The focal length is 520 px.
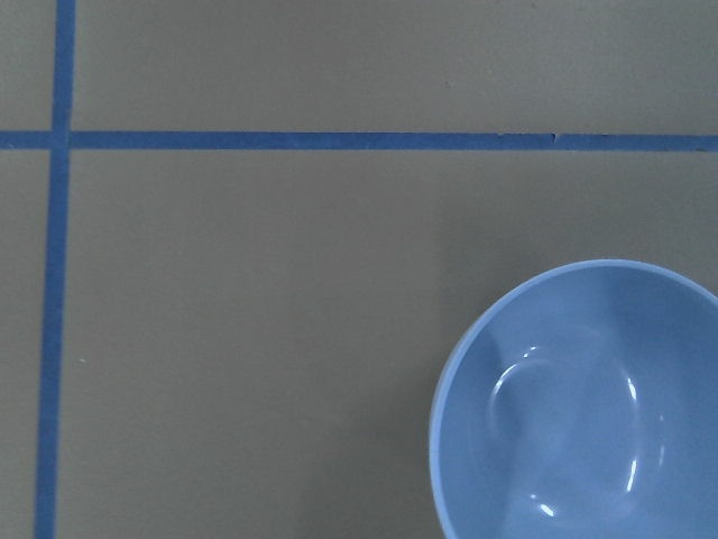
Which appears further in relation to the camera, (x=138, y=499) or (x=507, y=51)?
(x=507, y=51)

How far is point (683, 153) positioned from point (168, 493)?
33.8 cm

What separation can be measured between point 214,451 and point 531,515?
0.163m

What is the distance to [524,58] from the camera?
29.6 centimetres

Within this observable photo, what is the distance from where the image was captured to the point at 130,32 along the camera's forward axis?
0.279m

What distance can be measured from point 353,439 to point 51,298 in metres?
0.171

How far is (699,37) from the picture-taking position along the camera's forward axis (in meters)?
0.306

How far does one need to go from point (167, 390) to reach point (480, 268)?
17.7cm

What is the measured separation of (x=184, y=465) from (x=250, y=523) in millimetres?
45

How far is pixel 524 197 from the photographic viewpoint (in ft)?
0.950

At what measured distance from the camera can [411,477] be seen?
0.899 ft

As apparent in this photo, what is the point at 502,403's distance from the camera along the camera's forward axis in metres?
0.267

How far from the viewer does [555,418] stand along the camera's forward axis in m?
0.268

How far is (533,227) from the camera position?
289mm

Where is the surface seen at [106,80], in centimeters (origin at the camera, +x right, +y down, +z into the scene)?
(-13.4, -10.2, 27.6)

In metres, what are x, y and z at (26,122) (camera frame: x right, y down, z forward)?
(-0.174, -0.078, 0.271)

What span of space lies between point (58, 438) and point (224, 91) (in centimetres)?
19.8

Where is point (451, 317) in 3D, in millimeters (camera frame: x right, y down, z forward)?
(50, 25, 282)

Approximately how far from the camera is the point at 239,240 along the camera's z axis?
27.5cm

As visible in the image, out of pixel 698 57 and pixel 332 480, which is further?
pixel 698 57

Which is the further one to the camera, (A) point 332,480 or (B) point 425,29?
(B) point 425,29
